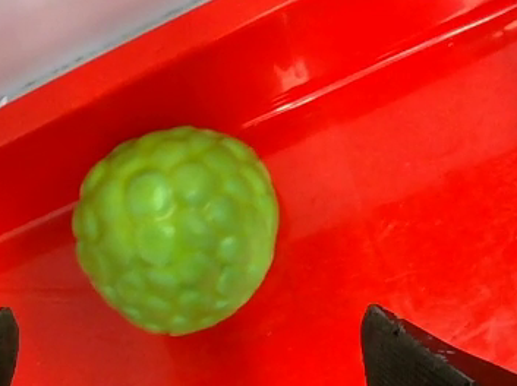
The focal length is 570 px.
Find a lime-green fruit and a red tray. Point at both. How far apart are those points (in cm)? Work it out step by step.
Lime-green fruit: at (176, 228), depth ≈ 17.9 cm
Red tray: at (161, 60), depth ≈ 18.5 cm
Gap across the image ≈ 5.5 cm
Depth gap = 18.5 - 17.9 = 0.6 cm
Total distance = sqrt(gap across the image^2 + depth gap^2) = sqrt(5.5^2 + 0.6^2) = 5.5 cm
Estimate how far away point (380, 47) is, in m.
0.225
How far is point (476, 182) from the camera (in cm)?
22.4
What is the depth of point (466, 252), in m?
0.224
